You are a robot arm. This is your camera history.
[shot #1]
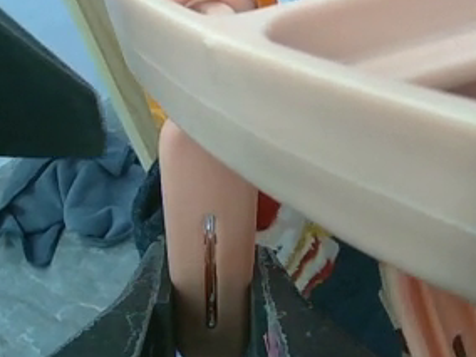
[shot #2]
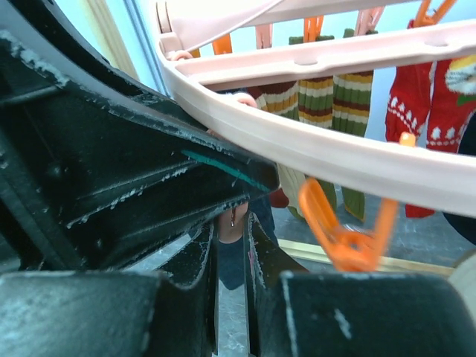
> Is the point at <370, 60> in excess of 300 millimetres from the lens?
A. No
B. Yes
A
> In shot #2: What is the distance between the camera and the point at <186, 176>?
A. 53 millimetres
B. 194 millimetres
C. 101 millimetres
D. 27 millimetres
C
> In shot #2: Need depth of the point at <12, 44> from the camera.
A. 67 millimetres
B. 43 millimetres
A
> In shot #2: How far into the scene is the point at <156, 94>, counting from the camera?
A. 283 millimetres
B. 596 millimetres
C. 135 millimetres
C
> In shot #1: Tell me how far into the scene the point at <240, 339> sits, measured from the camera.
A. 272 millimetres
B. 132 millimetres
B
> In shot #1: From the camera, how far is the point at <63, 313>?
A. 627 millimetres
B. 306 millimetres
A
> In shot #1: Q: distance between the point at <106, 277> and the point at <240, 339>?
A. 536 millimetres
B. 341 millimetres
A
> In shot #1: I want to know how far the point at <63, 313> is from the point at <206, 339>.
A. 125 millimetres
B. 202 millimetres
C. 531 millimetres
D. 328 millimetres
C
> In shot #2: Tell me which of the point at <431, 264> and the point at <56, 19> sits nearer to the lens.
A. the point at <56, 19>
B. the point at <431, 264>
A
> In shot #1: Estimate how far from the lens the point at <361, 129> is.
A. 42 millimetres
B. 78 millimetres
B
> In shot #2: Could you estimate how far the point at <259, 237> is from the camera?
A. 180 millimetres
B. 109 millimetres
B
